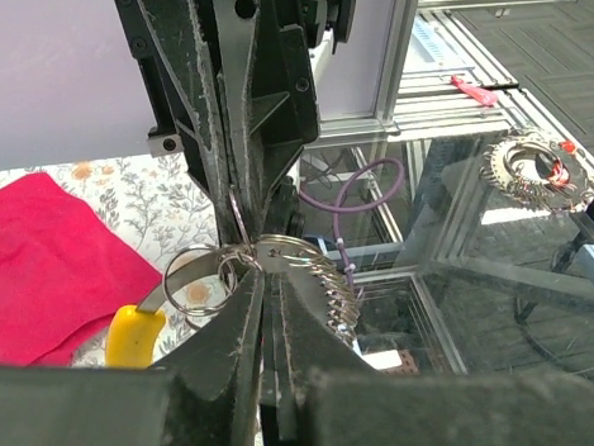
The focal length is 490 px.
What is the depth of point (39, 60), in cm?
68.5
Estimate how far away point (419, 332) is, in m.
0.55
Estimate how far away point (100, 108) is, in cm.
75.7
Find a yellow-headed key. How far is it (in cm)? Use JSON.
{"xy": [134, 328], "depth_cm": 16.5}
